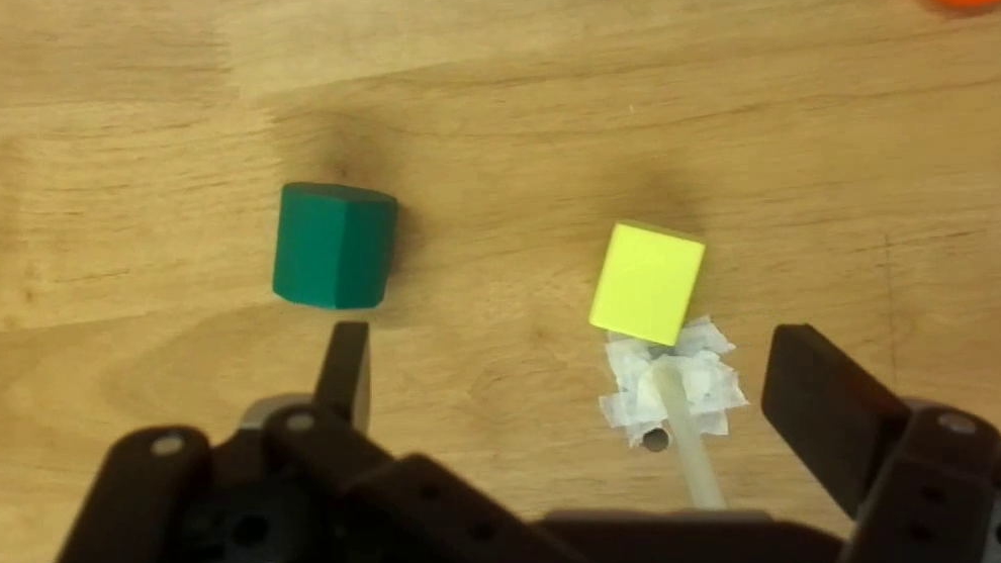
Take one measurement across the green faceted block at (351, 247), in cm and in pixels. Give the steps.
True span ≈ 4.0 cm
Opposite edges: (277, 241), (394, 252)
Span in the image = √((394 − 277)² + (252 − 241)²) = 118 px
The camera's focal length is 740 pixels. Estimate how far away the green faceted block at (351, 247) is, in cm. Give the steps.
Distance from the camera = focal length × true span ÷ span in the image = 740 × 4.0 ÷ 118 = 25.1 cm
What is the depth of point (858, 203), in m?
0.246
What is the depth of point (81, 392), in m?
0.307
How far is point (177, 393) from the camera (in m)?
0.299
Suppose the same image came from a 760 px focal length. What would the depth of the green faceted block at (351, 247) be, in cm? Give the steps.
Distance from the camera = focal length × true span ÷ span in the image = 760 × 4.0 ÷ 118 = 25.8 cm
